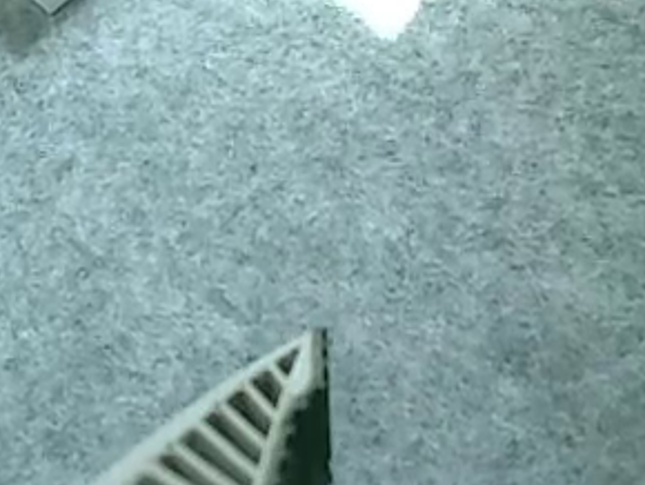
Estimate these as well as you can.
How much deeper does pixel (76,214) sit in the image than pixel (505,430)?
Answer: ~45 mm
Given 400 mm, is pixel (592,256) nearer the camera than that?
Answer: Yes
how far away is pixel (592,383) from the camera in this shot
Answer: ~214 mm
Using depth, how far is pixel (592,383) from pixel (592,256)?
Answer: ~30 mm
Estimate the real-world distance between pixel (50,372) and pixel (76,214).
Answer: ~41 mm
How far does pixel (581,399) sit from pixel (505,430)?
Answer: ~18 mm
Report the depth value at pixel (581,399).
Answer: ~213 mm
